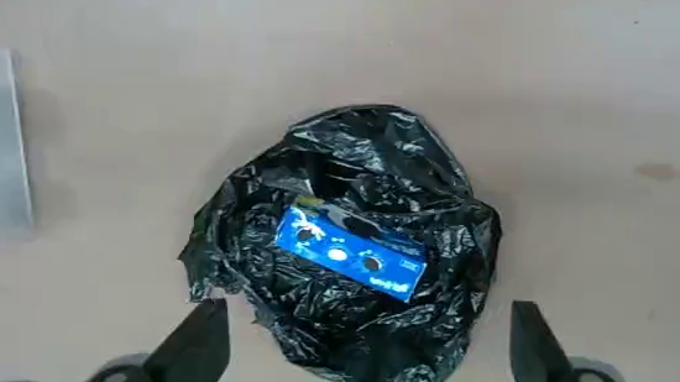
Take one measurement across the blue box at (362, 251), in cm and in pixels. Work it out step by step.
Real size ~ 17.5 cm
Edge pixels: (284, 218), (420, 276)
Size in pixels = sqrt((420 - 284)**2 + (276 - 218)**2) = 148 px
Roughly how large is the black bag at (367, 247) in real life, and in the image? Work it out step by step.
Real size ~ 34.0 cm
Edge pixels: (241, 168), (478, 316)
Size in pixels = sqrt((478 - 241)**2 + (316 - 168)**2) = 279 px
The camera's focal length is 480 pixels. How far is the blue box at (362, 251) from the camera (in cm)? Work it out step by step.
Distance from the camera = focal length * real size / size in pixels = 480 * 17.5 / 148 = 56.8 cm
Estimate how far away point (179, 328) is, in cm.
13.5
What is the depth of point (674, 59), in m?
0.587
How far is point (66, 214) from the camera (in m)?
0.612
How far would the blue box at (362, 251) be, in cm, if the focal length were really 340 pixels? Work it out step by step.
Distance from the camera = focal length * real size / size in pixels = 340 * 17.5 / 148 = 40.2 cm
